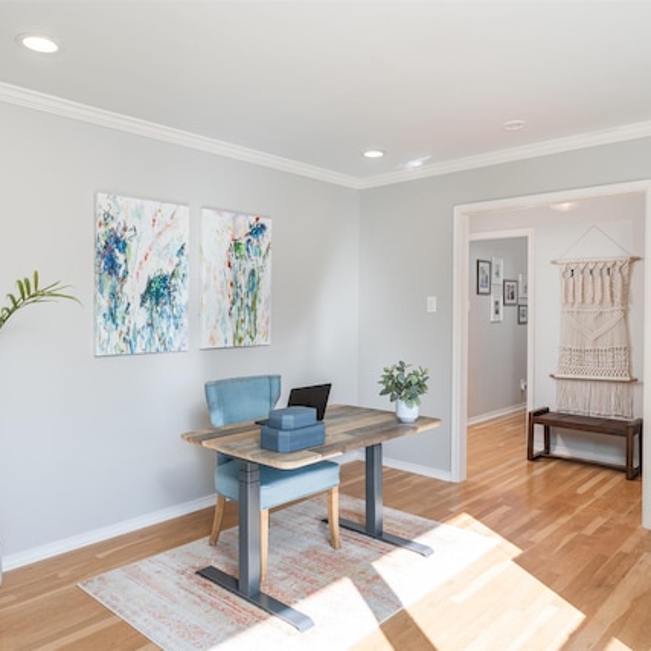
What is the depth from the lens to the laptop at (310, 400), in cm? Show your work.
Edges: (287, 401), (328, 401)
True size across the view ≈ 20.7 cm
Size in pixels = 328 − 287 = 41 px
Focal length ≈ 580 px
Distance from the camera = focal length × true size / size in pixels = 580 × 20.7 / 41 = 292.8 cm
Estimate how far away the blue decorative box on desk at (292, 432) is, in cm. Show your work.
Edges: (260, 429), (325, 429)
True size across the view ≈ 28.4 cm
Size in pixels = 325 − 260 = 65 px
Distance from the camera = focal length × true size / size in pixels = 580 × 28.4 / 65 = 253.4 cm
